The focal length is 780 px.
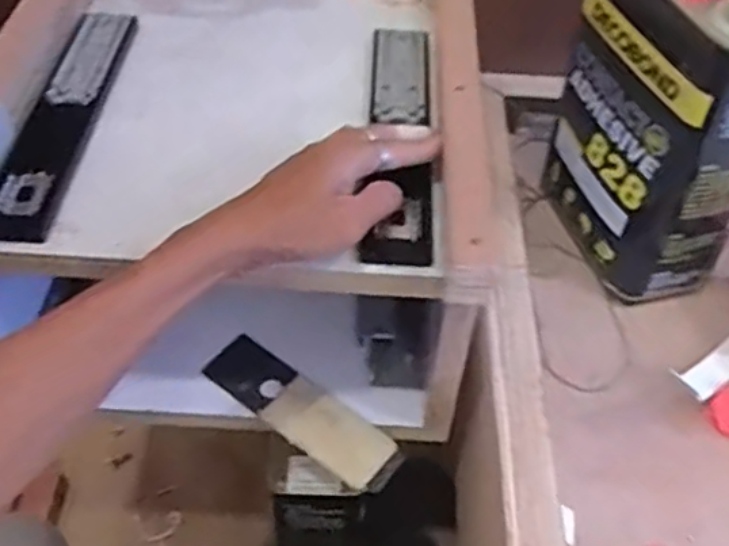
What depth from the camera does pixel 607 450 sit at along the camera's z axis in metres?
0.55

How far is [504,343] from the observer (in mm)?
571

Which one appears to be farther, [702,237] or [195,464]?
[195,464]

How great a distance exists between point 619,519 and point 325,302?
0.29 m

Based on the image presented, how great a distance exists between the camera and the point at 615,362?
611mm

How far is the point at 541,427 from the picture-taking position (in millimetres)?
523

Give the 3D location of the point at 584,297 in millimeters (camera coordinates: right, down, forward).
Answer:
(184, 20, 650)

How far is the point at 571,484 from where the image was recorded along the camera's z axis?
53.4 centimetres

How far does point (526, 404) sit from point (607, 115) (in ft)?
0.76

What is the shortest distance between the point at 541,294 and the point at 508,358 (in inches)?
3.90

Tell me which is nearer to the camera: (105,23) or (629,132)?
(629,132)

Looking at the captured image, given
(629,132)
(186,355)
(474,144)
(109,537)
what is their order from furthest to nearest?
1. (109,537)
2. (186,355)
3. (629,132)
4. (474,144)

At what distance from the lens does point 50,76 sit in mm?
594

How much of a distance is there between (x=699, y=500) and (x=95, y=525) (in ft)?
2.17

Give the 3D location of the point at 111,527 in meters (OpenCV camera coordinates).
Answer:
(-0.289, 0.291, 0.891)

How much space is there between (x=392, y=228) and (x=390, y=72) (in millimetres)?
169

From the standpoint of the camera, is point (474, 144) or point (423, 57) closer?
point (474, 144)

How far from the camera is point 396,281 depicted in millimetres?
475

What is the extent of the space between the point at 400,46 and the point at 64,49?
271 mm

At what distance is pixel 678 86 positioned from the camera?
51.0 cm

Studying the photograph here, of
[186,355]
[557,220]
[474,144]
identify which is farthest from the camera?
[557,220]

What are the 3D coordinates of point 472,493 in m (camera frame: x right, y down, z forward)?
(0.083, 0.171, 0.603)

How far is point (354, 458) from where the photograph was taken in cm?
59.0
